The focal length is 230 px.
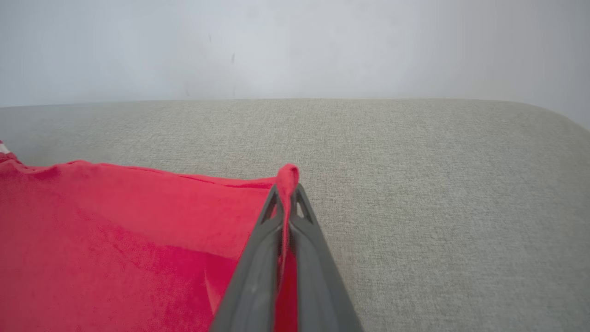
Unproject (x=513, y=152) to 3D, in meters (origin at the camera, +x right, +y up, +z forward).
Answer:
(0.198, 0.028, 0.197)

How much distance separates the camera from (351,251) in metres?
0.140

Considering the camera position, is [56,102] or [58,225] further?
[56,102]

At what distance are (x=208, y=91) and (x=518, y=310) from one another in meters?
0.510

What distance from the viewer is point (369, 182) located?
0.577ft

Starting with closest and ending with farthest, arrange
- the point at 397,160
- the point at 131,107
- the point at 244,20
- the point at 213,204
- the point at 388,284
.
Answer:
the point at 388,284
the point at 213,204
the point at 397,160
the point at 131,107
the point at 244,20

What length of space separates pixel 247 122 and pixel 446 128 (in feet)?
0.676

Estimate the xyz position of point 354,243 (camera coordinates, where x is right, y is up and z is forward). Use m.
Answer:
(0.038, -0.038, 0.143)

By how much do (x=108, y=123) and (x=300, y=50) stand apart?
0.299m

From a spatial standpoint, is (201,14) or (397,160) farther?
(201,14)

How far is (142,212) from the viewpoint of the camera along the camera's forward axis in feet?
0.533

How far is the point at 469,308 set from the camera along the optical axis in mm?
117

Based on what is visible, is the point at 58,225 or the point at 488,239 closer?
the point at 488,239

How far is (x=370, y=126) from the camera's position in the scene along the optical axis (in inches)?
9.02

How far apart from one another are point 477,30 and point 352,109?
0.258m

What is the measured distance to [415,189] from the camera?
170mm

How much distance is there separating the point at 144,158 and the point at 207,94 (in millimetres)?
290

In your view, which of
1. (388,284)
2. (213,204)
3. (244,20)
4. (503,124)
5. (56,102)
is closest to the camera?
(388,284)

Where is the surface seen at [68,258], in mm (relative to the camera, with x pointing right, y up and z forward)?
(-152, -50, 145)

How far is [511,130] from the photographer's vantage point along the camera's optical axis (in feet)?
0.726

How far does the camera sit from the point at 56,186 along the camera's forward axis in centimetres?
19.0

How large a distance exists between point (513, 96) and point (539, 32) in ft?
0.338

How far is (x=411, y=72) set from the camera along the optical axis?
14.84 inches
